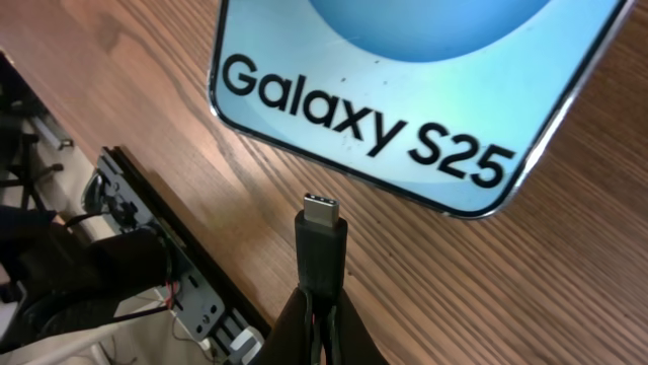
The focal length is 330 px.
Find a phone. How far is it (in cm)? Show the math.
Position in the image: (415, 91)
Endpoints: (212, 108), (567, 108)
Apparent span = 567 − 212 = 355 px
Actual span ≈ 7.2 cm
Depth = focal length × actual span / apparent span = 330 × 7.2 / 355 = 6.7 cm
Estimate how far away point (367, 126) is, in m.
0.068
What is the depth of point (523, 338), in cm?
22.0
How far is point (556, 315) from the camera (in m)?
0.209
